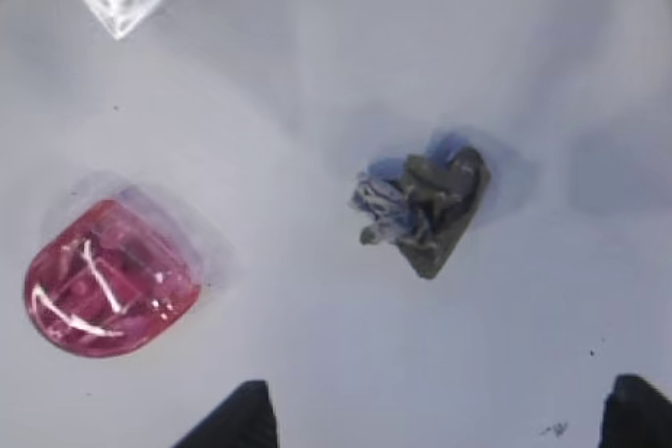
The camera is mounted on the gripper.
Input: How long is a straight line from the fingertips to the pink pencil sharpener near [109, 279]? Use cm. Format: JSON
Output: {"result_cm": 11}
